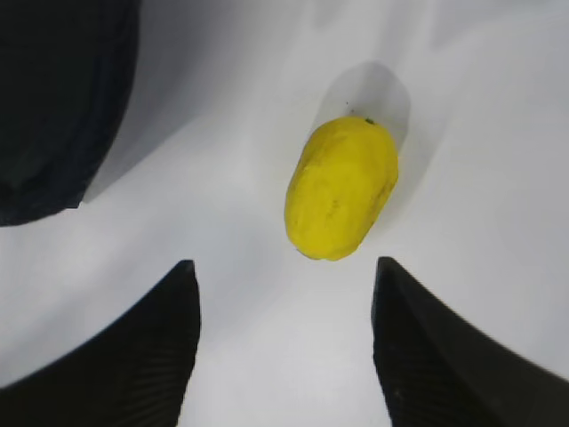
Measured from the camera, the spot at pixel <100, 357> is 7.3 centimeters away.
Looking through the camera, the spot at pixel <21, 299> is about 30.9 centimeters away.
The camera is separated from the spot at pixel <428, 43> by 20.8 centimeters.
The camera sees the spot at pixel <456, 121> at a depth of 21.1 centimeters.
